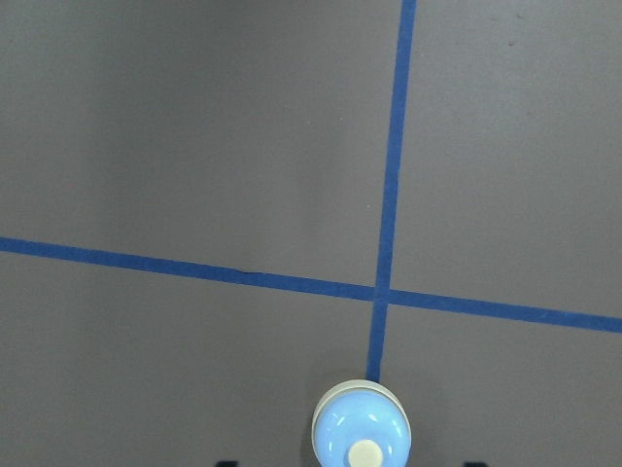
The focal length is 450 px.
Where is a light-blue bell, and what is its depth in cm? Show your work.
Position in the image: (360, 428)
Edge pixels: (312, 423), (408, 423)
Apparent span = 408 - 312 = 96 px
Physical span ≈ 5.9 cm
Depth = focal length · physical span / apparent span = 450 · 5.9 / 96 = 27.7 cm
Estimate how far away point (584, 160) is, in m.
0.305
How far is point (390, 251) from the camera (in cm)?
30.5
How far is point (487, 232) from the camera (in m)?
0.304
